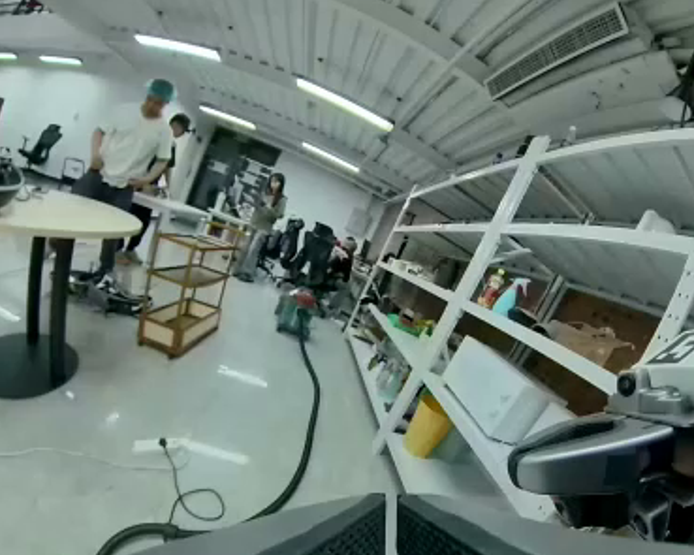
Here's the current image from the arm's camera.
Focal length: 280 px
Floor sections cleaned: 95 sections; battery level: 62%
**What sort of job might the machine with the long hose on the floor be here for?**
Possibly vacuuming the floor

**For my depth test, please say which of the surface at (284, 367) and the surface at (591, 217) is the farther object.**
the surface at (284, 367)

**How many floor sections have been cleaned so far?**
95 sections have been cleaned so far.

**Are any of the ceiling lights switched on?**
Yes, several long ceiling lights are glowing.

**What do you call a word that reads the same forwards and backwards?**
A palindrome

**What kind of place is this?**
A workshop or lab-like office

